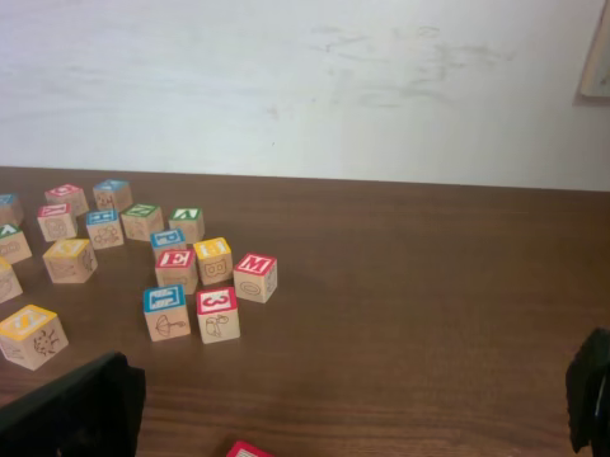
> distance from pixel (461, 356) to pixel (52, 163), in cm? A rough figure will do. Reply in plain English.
Taking depth into account, pixel (461, 356) and pixel (52, 163) are 65 centimeters apart.
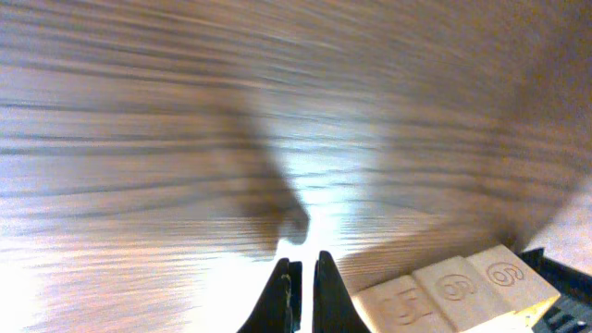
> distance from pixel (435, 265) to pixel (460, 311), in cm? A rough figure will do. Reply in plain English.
Taking depth into account, pixel (435, 265) and pixel (460, 311) are 2 centimeters apart.
